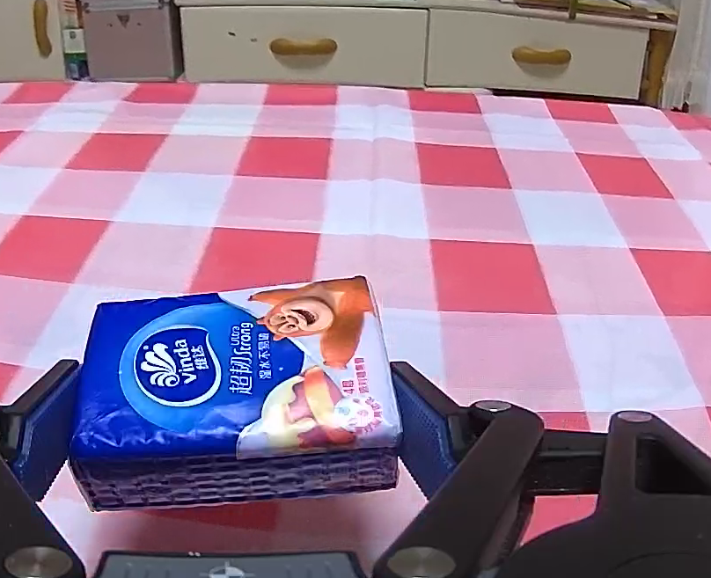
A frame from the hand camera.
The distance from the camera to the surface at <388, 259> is 11.2in.
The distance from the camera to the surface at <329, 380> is 4.6in.
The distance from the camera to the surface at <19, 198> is 12.2in.
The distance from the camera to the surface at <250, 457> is 4.3in.
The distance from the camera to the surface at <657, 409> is 8.5in.
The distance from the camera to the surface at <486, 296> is 10.5in.
